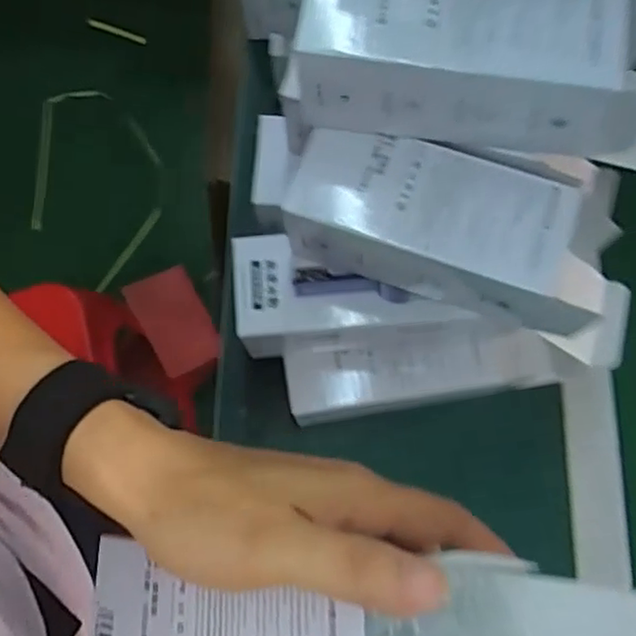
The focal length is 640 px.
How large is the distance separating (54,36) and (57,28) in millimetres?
39

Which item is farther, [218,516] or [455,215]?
[455,215]

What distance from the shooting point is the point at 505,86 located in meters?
0.320

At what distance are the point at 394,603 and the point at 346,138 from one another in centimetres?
26.8

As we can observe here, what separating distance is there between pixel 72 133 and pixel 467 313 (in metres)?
1.424

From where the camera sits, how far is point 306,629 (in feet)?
0.739

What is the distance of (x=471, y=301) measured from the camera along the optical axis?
40.5cm

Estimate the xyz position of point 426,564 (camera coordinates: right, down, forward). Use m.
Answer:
(0.034, 0.076, 0.199)

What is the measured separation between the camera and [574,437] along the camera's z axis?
0.534 meters

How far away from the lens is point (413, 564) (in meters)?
0.199

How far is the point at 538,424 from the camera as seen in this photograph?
0.548 meters

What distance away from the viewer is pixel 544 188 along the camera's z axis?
14.53 inches

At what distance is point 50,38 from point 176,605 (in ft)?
6.776

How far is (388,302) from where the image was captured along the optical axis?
1.403 feet

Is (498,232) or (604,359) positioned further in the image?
(604,359)

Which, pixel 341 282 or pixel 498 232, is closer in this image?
pixel 498 232

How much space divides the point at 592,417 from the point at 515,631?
335 mm

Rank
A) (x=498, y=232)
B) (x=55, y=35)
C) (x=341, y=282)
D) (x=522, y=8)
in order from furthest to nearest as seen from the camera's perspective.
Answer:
(x=55, y=35) > (x=341, y=282) > (x=498, y=232) > (x=522, y=8)

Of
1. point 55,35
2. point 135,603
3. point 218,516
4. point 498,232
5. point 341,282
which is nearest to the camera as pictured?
point 218,516

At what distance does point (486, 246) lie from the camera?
0.357 meters

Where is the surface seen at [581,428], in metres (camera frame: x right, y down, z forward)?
(0.218, 0.091, 0.531)

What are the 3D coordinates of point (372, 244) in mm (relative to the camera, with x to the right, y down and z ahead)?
(31, -43, 372)

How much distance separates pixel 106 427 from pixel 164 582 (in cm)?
8.5
